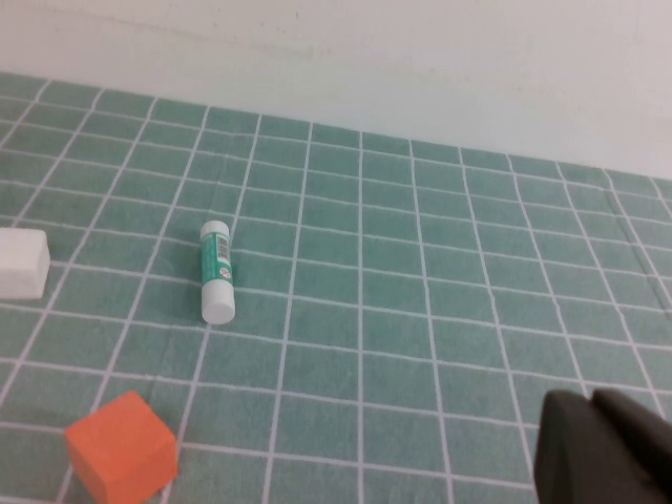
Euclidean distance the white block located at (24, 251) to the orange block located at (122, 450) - 16.3 centimetres
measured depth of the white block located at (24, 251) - 39.1 centimetres
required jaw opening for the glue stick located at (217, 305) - 1.9 centimetres
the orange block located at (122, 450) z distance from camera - 29.2 centimetres
